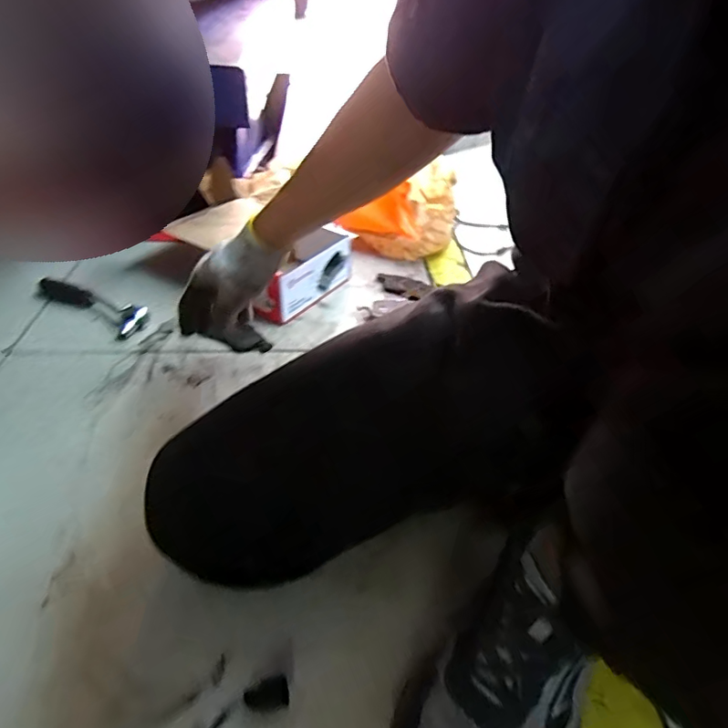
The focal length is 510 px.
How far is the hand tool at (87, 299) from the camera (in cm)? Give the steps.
Opposite edges: (37, 292), (146, 326)
Actual size across the line of sight ≈ 16.9 cm
Size in pixels = √((146 - 37)² + (326 - 292)²) = 114 px
Distance from the camera = focal length · actual size / size in pixels = 510 · 16.9 / 114 = 75.6 cm
